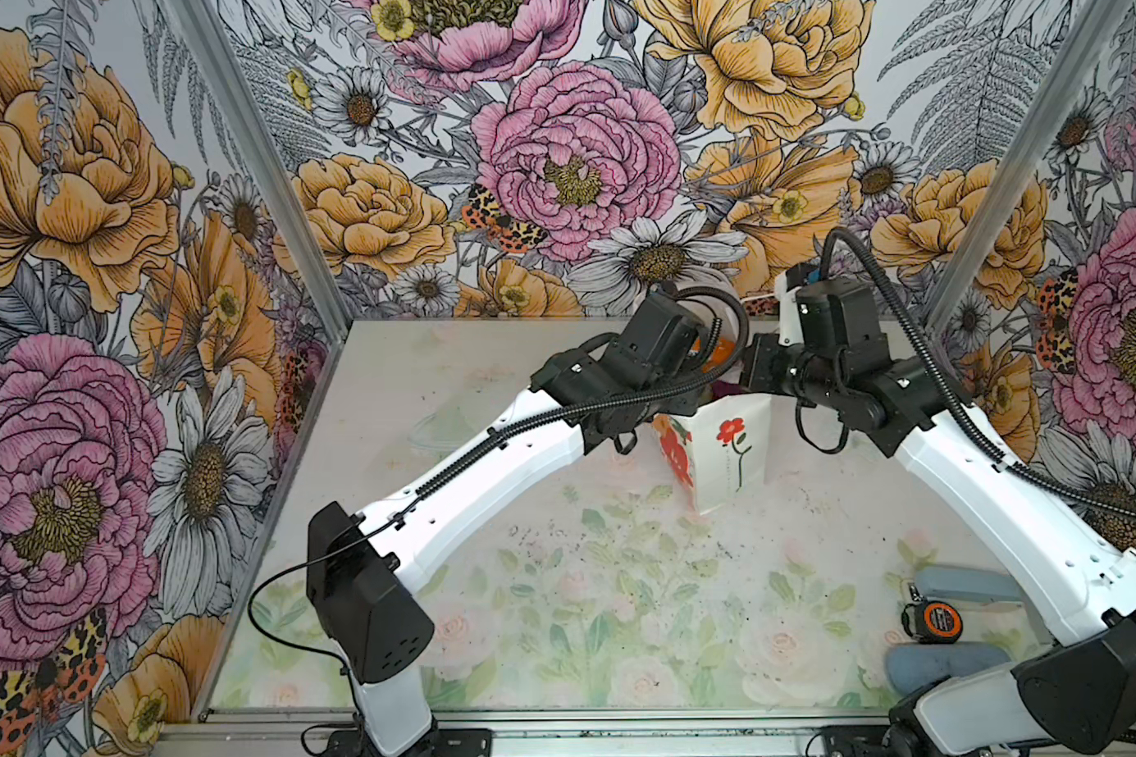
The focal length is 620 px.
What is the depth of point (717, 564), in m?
0.92
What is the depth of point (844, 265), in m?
1.18
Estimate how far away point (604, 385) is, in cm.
52.9
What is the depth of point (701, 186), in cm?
104.7
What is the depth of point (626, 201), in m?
1.06
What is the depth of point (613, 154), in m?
1.00
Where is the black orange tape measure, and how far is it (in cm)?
(933, 622), 83.4 cm
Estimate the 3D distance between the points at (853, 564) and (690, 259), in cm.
59.1
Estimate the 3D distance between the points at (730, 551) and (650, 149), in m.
0.64
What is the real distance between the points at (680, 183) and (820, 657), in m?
0.75
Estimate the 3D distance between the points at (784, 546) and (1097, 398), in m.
0.48
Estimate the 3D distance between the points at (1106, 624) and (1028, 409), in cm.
70.0
